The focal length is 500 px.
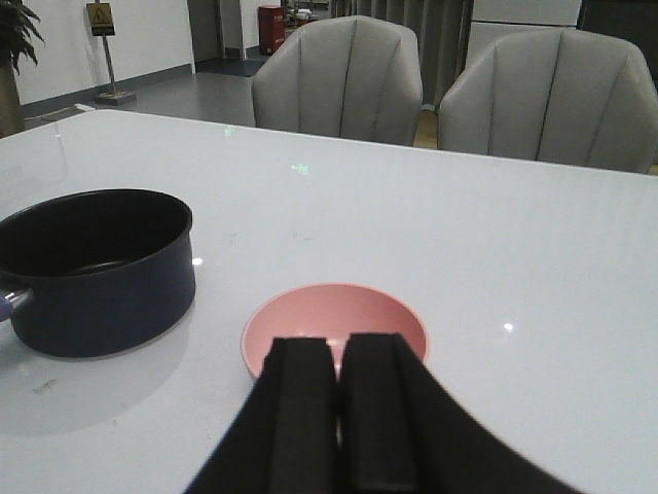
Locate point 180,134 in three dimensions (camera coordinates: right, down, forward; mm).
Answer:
(-282, -196, 986)

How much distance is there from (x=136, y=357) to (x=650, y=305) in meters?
0.489

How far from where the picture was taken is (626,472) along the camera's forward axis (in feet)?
1.105

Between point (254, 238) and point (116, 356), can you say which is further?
point (254, 238)

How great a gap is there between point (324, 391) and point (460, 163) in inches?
31.96

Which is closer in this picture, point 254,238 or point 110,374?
point 110,374

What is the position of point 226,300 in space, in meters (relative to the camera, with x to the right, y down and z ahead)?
(-0.098, 0.064, 0.502)

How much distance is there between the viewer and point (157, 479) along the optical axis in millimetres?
331

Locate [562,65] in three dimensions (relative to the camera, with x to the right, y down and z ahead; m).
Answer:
(0.570, -0.408, 1.230)

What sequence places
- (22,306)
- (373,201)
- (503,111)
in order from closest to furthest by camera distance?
1. (22,306)
2. (373,201)
3. (503,111)

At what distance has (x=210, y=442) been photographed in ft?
1.169

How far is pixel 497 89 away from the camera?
1260 mm

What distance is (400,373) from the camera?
0.100m

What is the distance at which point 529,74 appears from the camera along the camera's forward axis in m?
1.247

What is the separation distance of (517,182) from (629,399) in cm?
44.5

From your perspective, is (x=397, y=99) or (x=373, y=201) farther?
(x=397, y=99)

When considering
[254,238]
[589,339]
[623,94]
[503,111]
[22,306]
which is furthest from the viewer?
[503,111]

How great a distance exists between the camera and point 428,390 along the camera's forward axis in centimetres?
9.2

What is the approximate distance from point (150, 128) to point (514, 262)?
0.759m

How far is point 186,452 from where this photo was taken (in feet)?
1.143

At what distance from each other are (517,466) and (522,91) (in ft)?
4.351

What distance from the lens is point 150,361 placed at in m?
0.425

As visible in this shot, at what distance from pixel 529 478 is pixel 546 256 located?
56.3cm
